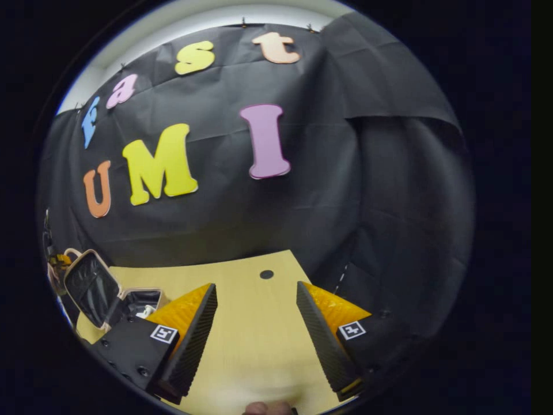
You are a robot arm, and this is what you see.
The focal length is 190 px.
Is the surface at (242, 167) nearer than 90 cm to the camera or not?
Yes.
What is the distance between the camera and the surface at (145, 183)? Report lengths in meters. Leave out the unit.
0.649
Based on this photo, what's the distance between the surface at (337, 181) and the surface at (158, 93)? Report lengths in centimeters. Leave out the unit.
92.1
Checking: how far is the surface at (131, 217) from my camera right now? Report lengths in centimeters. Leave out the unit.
65.3
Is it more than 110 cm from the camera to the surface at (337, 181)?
No.
